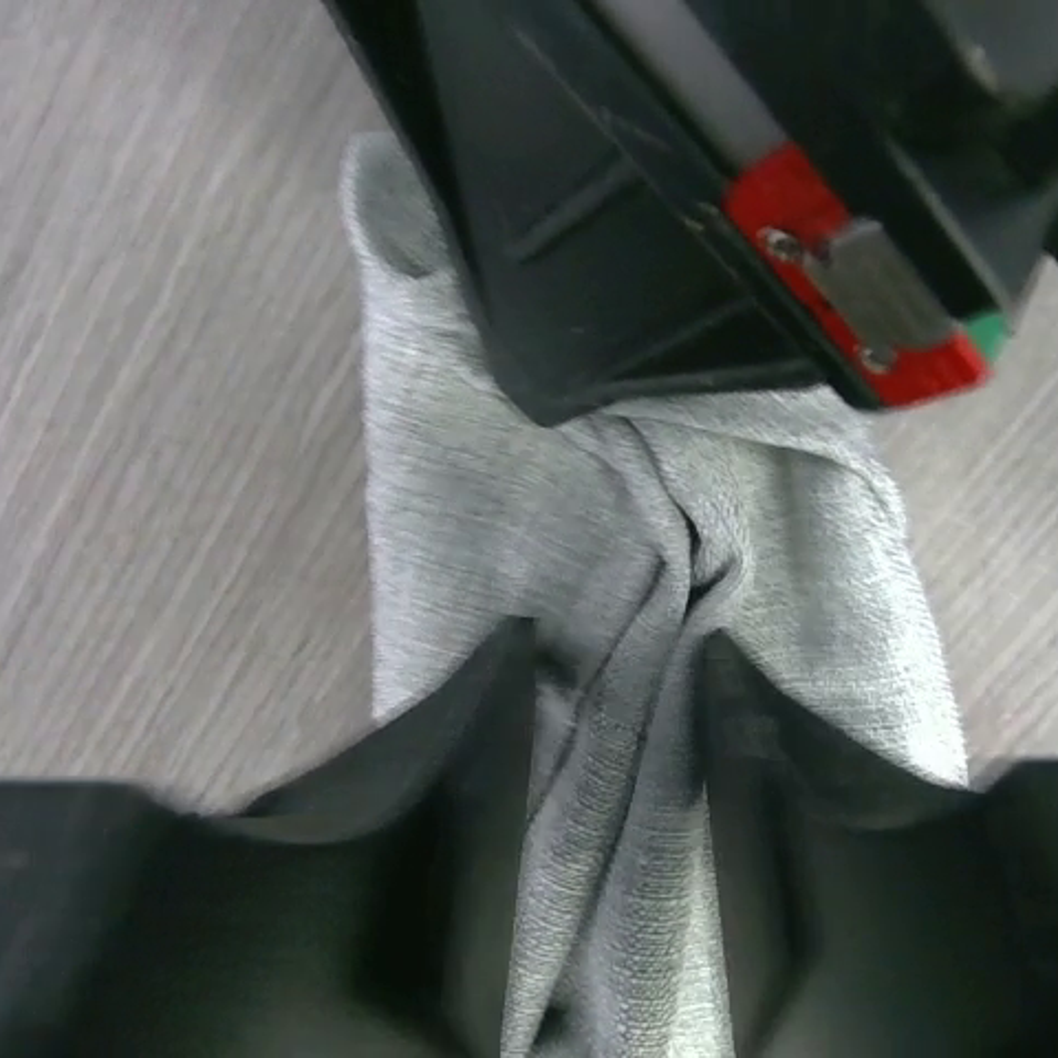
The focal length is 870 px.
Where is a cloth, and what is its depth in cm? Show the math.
Location: (644, 527)
Edge pixels: (373, 607), (914, 572)
Size in pixels = √((914 − 373)² + (607 − 572)²) = 542 px
Real size ≈ 9.3 cm
Distance = focal length × real size ÷ size in pixels = 870 × 9.3 ÷ 542 = 14.9 cm
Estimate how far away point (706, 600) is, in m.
0.141
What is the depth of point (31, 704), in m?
0.182
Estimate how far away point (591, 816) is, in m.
0.148
